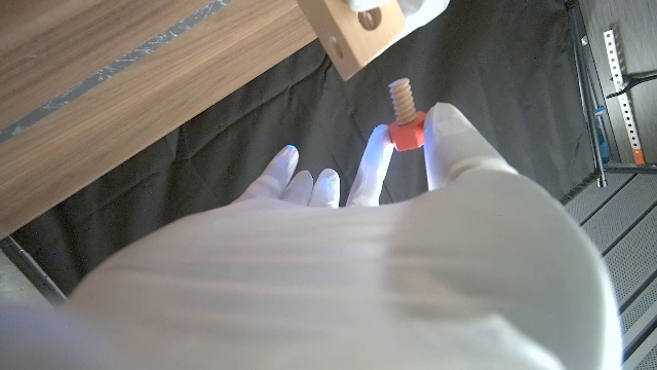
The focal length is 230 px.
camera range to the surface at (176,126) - 48.3cm.
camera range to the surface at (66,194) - 44.7cm.
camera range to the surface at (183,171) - 51.5cm.
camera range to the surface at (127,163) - 48.3cm.
